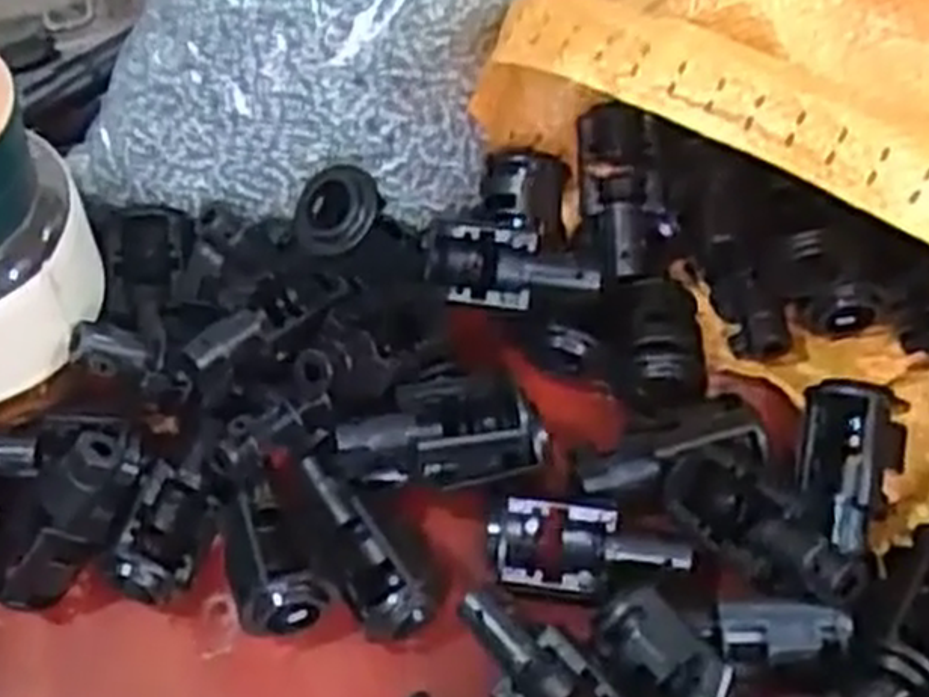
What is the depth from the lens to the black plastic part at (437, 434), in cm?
31.8
